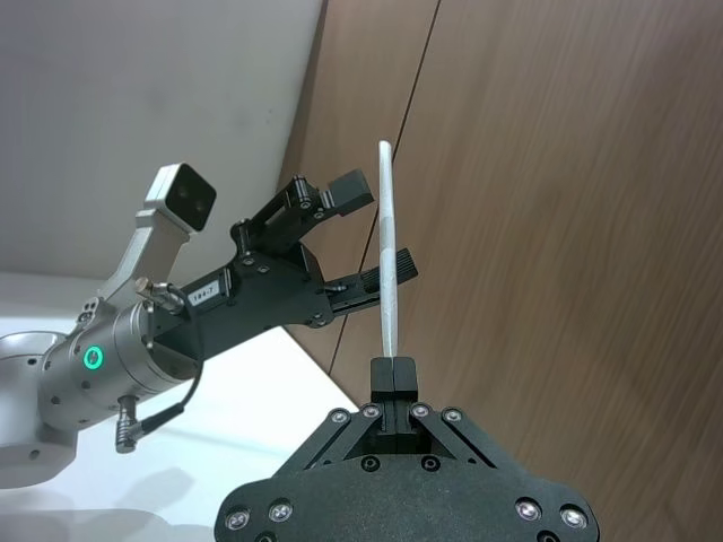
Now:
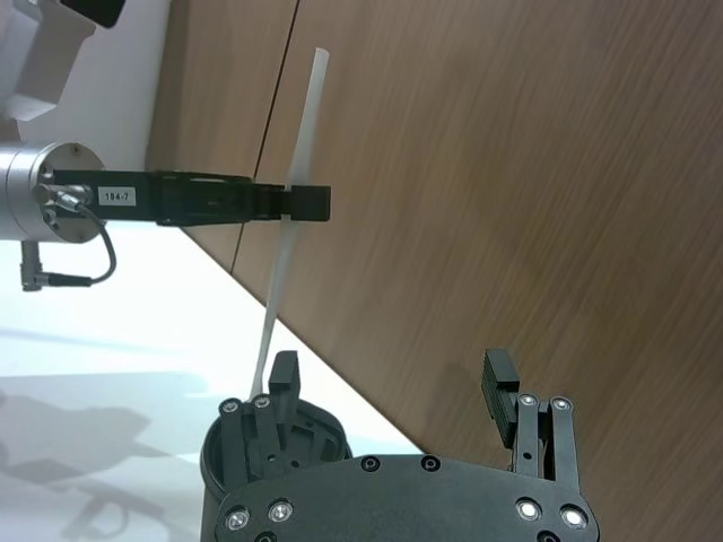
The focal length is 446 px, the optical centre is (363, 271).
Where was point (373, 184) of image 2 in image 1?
[469, 298]
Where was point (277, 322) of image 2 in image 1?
hidden
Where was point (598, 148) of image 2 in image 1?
[704, 273]
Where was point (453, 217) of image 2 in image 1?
[552, 334]
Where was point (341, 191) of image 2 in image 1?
[438, 303]
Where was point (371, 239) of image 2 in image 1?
[467, 351]
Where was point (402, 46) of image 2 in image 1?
[496, 175]
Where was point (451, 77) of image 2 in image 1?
[544, 203]
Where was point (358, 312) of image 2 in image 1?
hidden
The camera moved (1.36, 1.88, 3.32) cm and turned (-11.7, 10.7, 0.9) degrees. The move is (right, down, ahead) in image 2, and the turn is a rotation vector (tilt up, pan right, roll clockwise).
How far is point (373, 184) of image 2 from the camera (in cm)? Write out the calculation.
Same point in image 1: (469, 298)
Lens distortion: small
With the camera's turn undone = (469, 298) rotated by (11.7, -10.7, -0.9) degrees = (384, 206)
Shift in y = 206 − 184 = 22 px
Pixels from centre = 206 − 271 = -65 px
Depth = (focal length × move down − pixels from centre × move ahead) / shift = (446 × 1.88 − (-65) × 3.32) / 22 = (838.48 − (-215.8)) / 22 = 1054.28 / 22 = 47.9 cm
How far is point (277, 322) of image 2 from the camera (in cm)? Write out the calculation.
Same point in image 1: hidden, so can't triangulate
Depth by eye ≈ 58.3 cm
